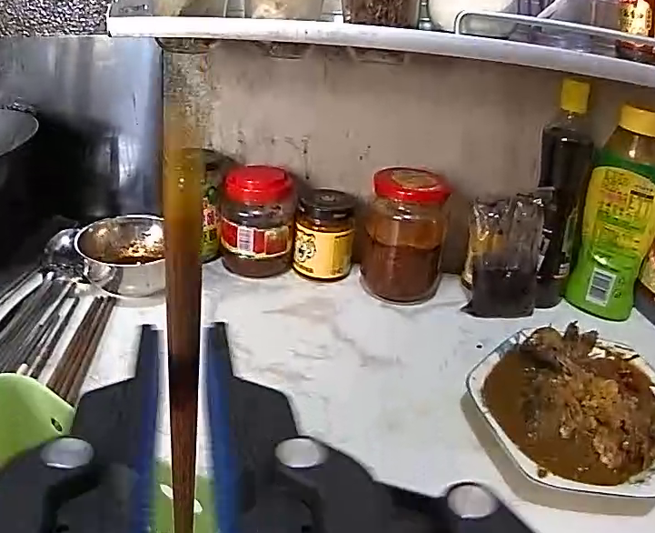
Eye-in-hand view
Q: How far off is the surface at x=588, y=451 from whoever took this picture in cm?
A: Approximately 39.3 cm.
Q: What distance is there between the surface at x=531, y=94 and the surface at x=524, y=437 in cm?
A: Approximately 37.4 cm.
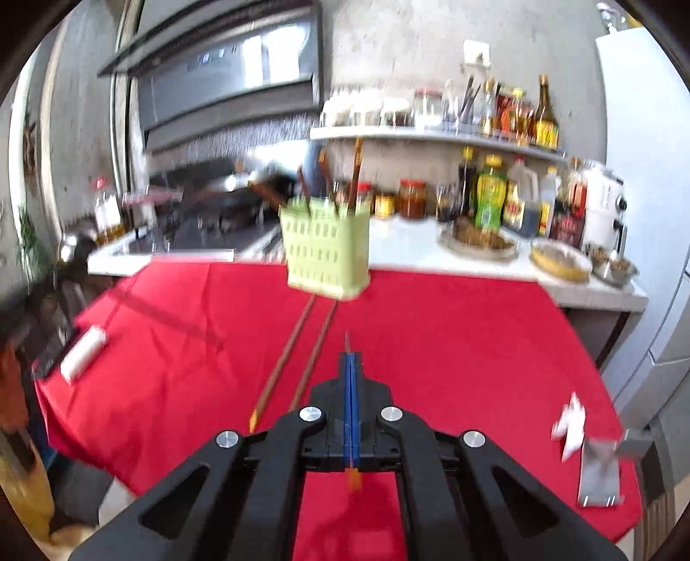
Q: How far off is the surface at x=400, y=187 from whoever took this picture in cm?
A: Approximately 78.3 cm.
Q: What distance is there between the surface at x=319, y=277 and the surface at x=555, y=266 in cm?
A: Approximately 51.5 cm.
